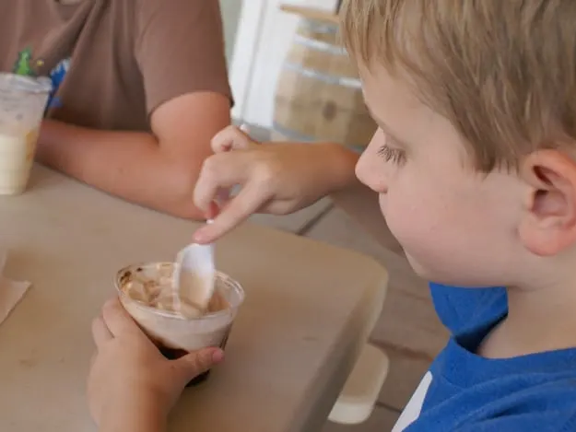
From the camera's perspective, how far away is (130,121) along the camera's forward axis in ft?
3.77

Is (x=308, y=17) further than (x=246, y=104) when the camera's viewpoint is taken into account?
No

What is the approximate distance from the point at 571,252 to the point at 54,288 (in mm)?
443

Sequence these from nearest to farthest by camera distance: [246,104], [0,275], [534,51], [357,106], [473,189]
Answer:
1. [534,51]
2. [473,189]
3. [0,275]
4. [357,106]
5. [246,104]

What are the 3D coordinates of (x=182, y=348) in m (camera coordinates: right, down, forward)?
(-0.08, 0.11, 0.57)

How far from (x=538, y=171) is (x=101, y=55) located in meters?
0.79

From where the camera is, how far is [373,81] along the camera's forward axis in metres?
0.52

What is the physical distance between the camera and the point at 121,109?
3.69 ft

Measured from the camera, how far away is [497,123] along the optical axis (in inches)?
17.8

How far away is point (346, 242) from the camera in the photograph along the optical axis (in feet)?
7.53

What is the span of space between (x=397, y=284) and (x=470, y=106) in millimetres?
1699

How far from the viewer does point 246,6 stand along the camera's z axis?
337 cm

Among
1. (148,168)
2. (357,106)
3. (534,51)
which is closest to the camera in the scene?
(534,51)

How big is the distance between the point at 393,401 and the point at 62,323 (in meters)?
1.18

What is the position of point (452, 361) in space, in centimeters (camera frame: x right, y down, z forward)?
(14, 13, 62)

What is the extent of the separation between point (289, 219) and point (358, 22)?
1869mm

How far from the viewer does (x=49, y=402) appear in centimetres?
53

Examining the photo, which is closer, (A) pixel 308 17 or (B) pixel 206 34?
(B) pixel 206 34

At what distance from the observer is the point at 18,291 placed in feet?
2.12

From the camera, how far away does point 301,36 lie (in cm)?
284

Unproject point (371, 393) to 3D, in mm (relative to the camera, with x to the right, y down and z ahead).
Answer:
(103, 218, 884)

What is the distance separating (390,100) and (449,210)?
9cm

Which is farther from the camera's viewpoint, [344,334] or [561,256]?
[344,334]
